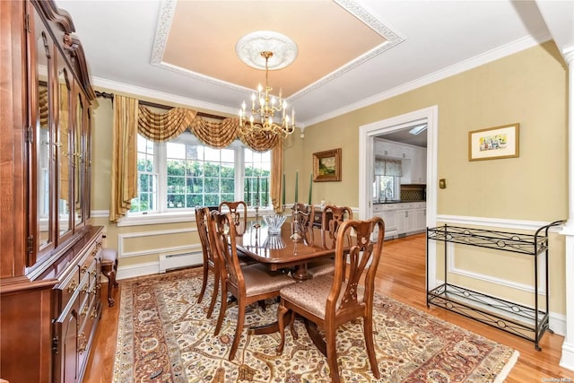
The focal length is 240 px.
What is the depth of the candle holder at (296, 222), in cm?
239.3
